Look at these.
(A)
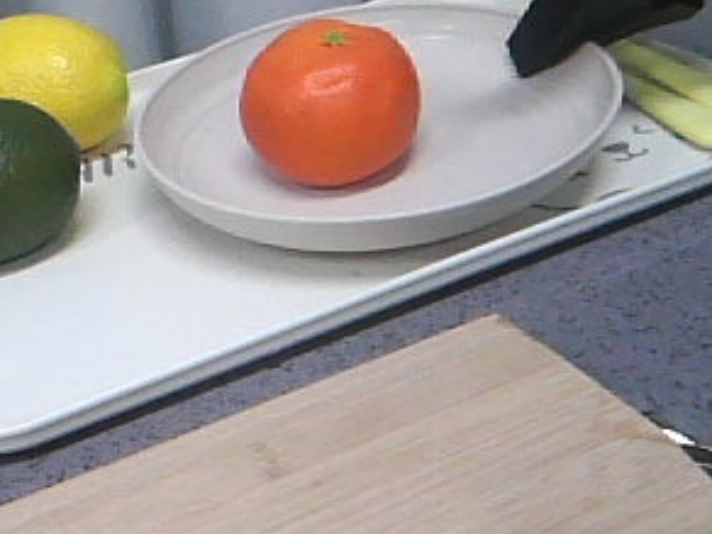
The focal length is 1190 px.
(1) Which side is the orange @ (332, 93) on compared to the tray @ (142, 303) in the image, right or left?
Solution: right
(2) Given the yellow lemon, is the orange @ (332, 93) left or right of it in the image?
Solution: right
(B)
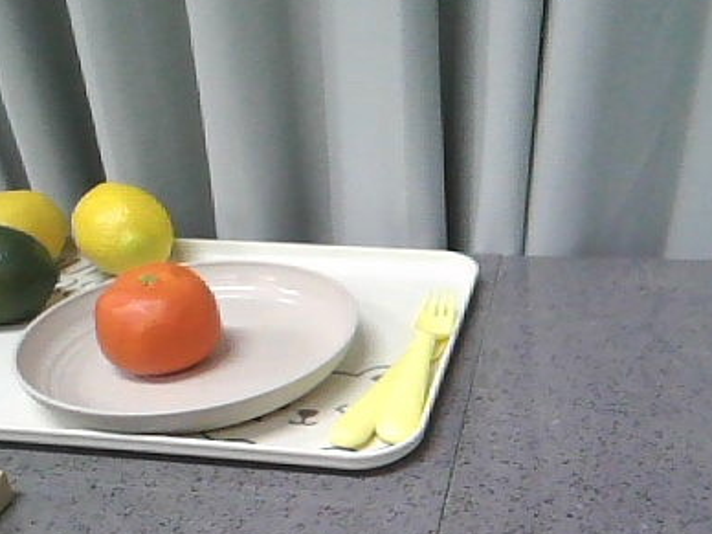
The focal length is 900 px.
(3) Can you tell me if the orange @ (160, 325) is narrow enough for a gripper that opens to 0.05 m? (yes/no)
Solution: No
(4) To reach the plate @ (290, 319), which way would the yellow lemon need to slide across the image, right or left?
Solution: right
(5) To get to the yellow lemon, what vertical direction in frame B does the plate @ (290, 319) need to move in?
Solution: up
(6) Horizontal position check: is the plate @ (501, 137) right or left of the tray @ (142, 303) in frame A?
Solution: right
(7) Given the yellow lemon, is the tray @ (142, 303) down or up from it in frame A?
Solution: down
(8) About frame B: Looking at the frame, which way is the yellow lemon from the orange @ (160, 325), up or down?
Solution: up
